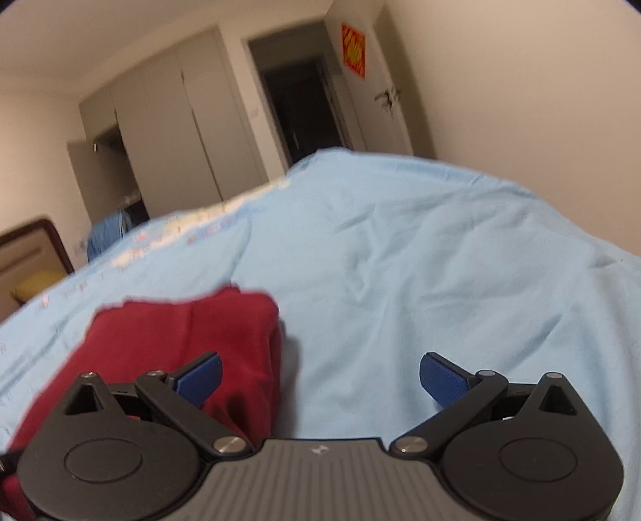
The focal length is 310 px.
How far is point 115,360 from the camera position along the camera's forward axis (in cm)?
21.2

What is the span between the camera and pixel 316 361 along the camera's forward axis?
0.668 ft

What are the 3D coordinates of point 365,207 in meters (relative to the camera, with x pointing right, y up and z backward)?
(0.069, 0.082, -0.468)

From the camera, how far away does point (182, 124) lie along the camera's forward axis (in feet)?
8.678

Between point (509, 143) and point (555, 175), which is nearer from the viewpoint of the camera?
point (555, 175)

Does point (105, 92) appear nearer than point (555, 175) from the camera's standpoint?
No

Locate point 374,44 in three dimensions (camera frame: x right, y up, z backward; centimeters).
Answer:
(38.7, 158.4, -183.2)

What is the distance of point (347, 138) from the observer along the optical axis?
409.4cm

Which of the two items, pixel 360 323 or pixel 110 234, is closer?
pixel 360 323

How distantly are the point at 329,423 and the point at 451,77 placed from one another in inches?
85.85

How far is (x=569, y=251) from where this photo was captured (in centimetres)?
16.7

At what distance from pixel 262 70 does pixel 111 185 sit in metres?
2.310

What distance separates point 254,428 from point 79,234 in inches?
125.21

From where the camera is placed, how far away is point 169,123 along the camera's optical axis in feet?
8.620

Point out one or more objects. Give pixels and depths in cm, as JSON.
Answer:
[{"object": "bedspread", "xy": [422, 262], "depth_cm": 25.8}]

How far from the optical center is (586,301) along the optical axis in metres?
0.122

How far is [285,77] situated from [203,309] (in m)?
4.471

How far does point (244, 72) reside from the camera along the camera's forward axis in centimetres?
254.5
